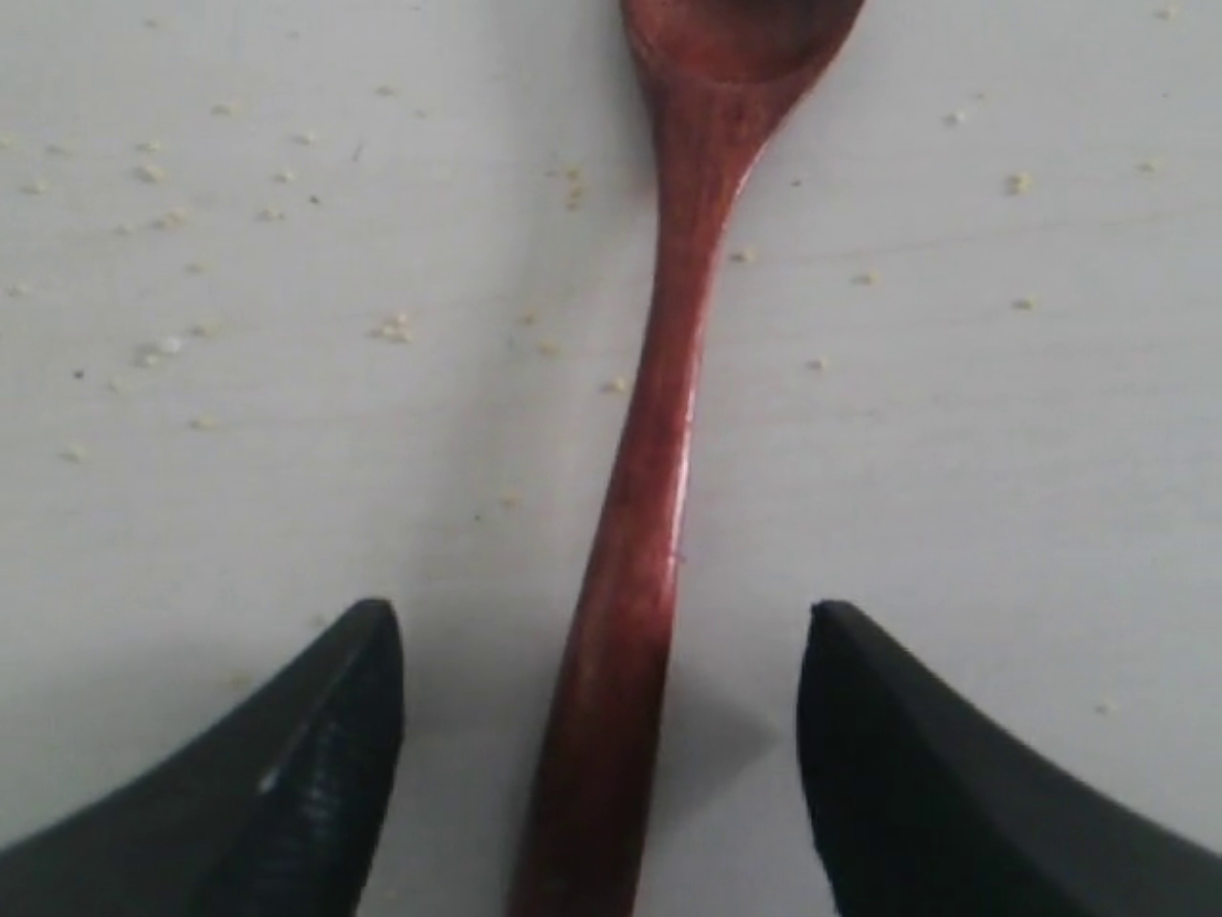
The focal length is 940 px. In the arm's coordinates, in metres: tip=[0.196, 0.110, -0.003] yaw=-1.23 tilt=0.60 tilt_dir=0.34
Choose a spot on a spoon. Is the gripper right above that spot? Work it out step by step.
Spoon: pixel (728, 67)
Where the gripper would land: (601, 668)
Gap right in the picture ≈ 0.019 m
Gap up in the picture ≈ 0.095 m
Picture right, in the arm's axes = (cos(yaw), sin(yaw)) = (cos(-1.23), sin(-1.23)) = (0.334, -0.942)
Picture up, in the arm's axes = (-sin(yaw), cos(yaw)) = (0.942, 0.334)
Move = gap right × picture right + gap up × picture up = 0.019 × (0.334, -0.942) + 0.095 × (0.942, 0.334) = (0.096, 0.014) m
Goal = tip + move = (0.196, 0.110) + (0.096, 0.014) = (0.292, 0.124) m
Distance to move = √(0.096² + 0.014²) = 0.097 m
Lined up (within 0.02 m)? 0.097 ≥ 0.02, so no
